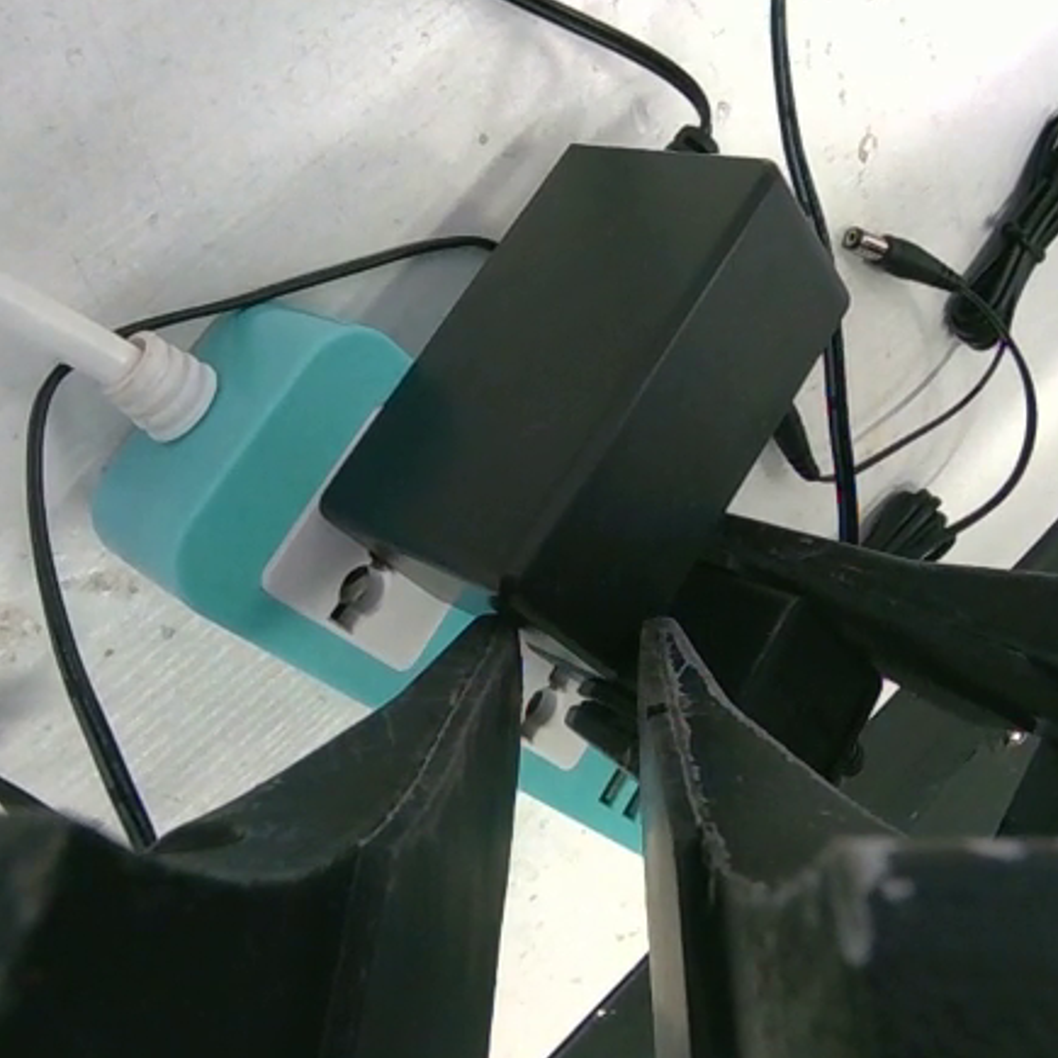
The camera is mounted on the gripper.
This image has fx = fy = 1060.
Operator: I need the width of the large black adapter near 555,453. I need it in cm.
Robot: 4.8 cm
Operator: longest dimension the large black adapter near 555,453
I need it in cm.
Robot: 6.8 cm
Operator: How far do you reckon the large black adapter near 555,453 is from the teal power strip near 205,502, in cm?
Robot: 5.1 cm
